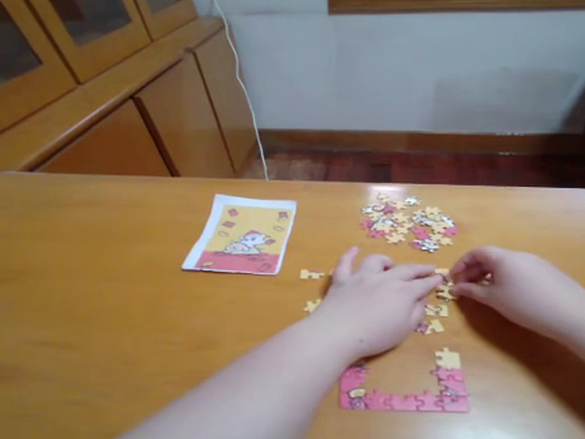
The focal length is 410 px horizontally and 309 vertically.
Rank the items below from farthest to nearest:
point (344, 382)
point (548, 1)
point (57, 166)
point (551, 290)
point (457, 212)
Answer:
point (548, 1) > point (57, 166) > point (457, 212) > point (344, 382) > point (551, 290)

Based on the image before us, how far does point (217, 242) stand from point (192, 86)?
1001 millimetres

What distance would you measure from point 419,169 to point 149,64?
47.96 inches

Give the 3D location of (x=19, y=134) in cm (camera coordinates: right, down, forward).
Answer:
(-50.1, -21.0, 79.5)

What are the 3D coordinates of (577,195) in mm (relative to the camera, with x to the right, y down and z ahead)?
(382, -42, 521)

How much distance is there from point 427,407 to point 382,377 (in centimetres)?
4.4

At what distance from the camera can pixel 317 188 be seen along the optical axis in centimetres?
56.5

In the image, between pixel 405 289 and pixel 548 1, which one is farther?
pixel 548 1

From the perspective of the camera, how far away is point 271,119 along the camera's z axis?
6.010 feet

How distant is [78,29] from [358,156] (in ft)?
4.495

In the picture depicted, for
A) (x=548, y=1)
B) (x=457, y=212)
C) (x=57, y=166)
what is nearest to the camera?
(x=457, y=212)

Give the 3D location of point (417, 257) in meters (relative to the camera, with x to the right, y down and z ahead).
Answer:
(0.139, 0.056, 0.439)

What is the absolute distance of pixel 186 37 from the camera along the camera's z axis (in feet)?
4.243

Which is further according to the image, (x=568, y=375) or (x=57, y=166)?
(x=57, y=166)

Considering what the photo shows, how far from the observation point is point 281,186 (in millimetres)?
579

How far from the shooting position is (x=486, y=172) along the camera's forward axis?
177.6 centimetres

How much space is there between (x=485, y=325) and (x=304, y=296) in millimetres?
176

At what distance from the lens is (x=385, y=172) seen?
1.866m

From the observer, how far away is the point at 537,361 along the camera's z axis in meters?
0.333

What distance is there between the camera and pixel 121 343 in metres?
0.392

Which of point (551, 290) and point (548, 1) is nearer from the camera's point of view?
point (551, 290)

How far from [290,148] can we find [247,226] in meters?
1.500

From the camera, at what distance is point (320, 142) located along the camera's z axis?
1.899 metres
